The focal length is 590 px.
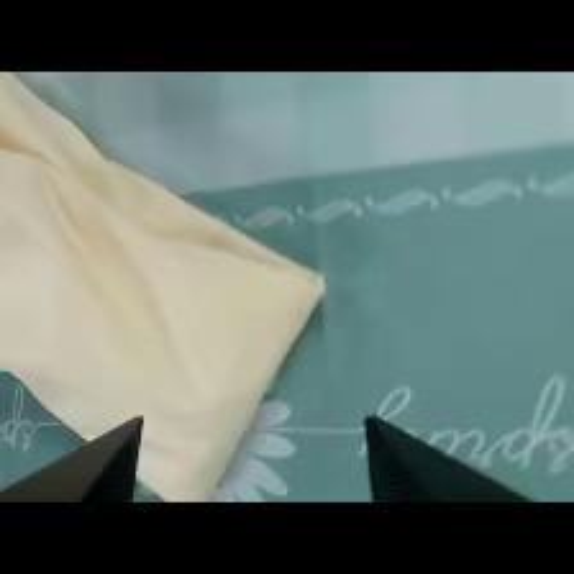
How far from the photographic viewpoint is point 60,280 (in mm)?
358

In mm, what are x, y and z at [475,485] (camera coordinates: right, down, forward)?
(54, 40, 140)

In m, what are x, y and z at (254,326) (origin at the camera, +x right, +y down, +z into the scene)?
(0.003, 0.004, 0.316)

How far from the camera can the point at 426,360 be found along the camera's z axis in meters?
0.283

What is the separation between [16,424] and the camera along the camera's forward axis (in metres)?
0.402

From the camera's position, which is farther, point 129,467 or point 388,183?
point 388,183

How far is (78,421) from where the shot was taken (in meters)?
0.365

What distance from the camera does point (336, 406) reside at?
1.001 feet

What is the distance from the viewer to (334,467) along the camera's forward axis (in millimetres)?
308

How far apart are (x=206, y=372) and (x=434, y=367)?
0.123 m

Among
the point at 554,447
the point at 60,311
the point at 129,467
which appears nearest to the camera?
the point at 129,467

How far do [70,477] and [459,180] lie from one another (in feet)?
0.717

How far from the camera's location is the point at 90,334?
0.353 meters

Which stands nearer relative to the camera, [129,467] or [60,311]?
[129,467]

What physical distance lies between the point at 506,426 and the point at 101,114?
0.281m

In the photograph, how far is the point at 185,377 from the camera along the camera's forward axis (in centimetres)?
33.4

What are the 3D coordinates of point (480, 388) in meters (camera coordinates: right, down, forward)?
(0.108, 0.032, 0.273)

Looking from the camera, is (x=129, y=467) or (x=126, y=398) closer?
(x=129, y=467)

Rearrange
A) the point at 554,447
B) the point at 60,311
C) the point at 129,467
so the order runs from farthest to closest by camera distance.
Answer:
the point at 60,311 → the point at 554,447 → the point at 129,467

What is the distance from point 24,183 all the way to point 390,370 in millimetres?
243

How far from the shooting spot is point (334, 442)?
30.7 centimetres

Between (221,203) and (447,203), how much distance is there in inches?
4.69

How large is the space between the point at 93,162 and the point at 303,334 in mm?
163
